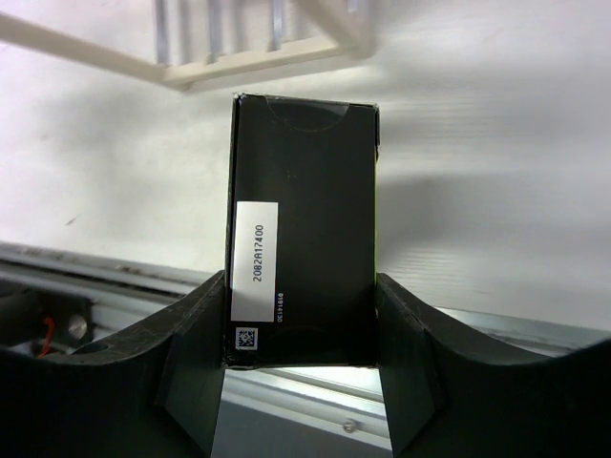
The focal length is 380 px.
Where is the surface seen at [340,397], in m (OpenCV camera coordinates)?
(0.032, 0.148, 0.326)

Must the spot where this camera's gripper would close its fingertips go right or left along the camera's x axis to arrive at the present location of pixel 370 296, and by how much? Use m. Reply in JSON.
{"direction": "right", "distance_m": 0.026}

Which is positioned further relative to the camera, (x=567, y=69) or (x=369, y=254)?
(x=567, y=69)

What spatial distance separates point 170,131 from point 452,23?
10.21 inches

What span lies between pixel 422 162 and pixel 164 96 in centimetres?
25.0

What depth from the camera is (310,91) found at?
298mm

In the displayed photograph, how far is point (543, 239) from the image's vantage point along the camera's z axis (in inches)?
9.66

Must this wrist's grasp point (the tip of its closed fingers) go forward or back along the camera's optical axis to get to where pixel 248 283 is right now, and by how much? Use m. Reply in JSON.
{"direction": "back", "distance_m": 0.027}

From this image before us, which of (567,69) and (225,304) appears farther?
(567,69)

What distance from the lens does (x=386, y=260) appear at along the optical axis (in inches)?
11.49

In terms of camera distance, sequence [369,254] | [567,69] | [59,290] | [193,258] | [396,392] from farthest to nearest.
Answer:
1. [59,290]
2. [193,258]
3. [567,69]
4. [369,254]
5. [396,392]

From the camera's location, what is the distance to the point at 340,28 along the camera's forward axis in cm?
23.2

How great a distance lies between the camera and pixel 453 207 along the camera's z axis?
26.7 cm

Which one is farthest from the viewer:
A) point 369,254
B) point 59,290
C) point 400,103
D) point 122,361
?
point 59,290

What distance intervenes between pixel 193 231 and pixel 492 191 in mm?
265

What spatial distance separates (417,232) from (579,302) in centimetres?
11.1

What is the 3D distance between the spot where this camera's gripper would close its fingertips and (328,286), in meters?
0.027

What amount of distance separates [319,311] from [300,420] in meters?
0.271

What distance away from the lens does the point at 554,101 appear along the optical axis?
0.761 ft

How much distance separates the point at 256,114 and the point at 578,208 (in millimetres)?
219

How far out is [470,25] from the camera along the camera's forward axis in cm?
24.5

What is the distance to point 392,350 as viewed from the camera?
0.110 metres

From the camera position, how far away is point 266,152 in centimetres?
12.8

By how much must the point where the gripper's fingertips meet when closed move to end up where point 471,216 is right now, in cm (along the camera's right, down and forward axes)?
(12.0, -2.7, 11.3)

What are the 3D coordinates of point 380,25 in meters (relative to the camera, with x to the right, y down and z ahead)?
(0.055, -0.146, 0.268)

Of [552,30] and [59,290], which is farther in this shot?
[59,290]

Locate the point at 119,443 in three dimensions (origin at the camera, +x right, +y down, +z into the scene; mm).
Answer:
(-30, 35, 61)
